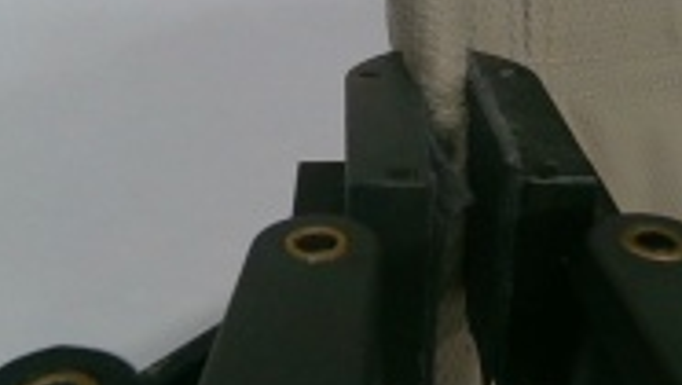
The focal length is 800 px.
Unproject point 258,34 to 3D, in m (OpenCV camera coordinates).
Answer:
(-0.021, -0.040, 0.201)

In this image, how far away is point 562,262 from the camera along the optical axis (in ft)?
0.270

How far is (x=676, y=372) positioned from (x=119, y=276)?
13.1 cm

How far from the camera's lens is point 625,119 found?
200mm

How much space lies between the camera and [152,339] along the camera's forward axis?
16.7 cm

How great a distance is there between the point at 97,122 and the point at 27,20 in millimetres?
32

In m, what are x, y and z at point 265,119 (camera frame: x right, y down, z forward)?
(-0.018, -0.018, 0.192)

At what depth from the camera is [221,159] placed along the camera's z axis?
185 mm

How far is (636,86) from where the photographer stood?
0.201m

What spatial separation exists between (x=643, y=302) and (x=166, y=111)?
0.139 metres

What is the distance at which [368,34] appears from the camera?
0.685 ft

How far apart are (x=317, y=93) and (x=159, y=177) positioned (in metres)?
0.045

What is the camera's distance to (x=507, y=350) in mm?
86

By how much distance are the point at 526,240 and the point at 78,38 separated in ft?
0.458

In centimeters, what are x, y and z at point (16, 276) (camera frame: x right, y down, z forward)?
(-6.6, 1.7, 16.5)

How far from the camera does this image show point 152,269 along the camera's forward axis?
6.77 inches

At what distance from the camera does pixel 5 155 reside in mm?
173

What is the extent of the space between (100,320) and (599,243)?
0.388 ft
